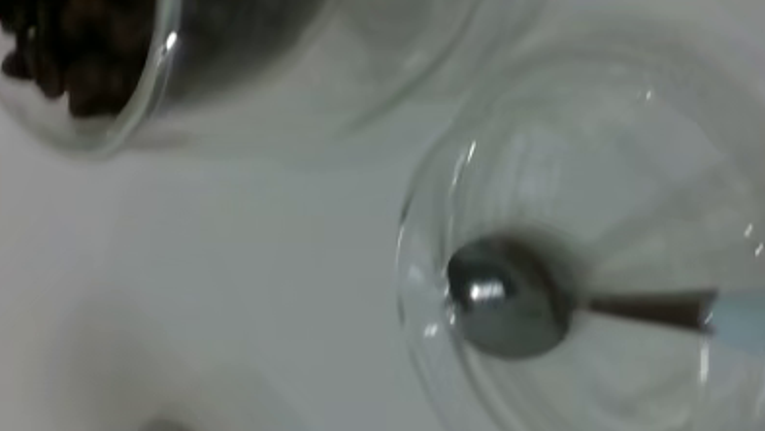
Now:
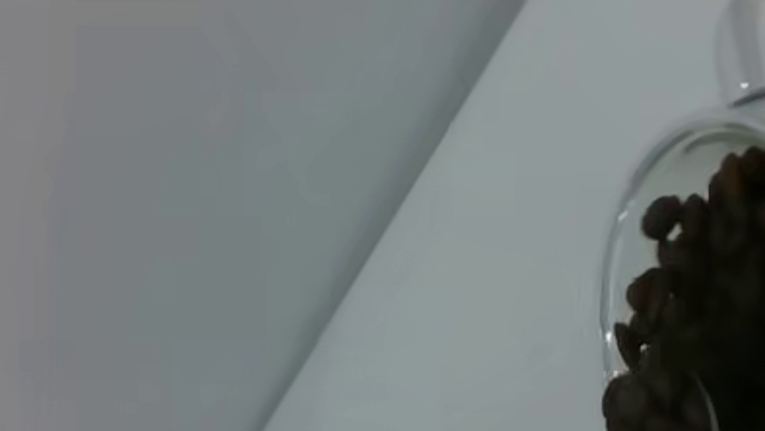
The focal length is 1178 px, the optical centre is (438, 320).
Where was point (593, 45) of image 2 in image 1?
out of view
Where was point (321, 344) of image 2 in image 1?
out of view
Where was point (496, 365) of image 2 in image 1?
out of view
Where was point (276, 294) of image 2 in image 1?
out of view
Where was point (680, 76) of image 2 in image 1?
out of view
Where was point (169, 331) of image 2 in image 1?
out of view
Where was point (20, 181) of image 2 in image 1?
out of view
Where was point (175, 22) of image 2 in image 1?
out of view
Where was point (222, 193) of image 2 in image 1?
out of view
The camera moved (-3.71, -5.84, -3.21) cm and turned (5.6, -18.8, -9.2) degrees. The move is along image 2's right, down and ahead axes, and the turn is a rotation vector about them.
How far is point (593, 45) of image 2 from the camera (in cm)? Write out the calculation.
In image 1: out of view, so can't triangulate
Depth ≈ 39.5 cm
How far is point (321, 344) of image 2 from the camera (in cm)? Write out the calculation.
In image 1: out of view, so can't triangulate
Depth ≈ 72.8 cm
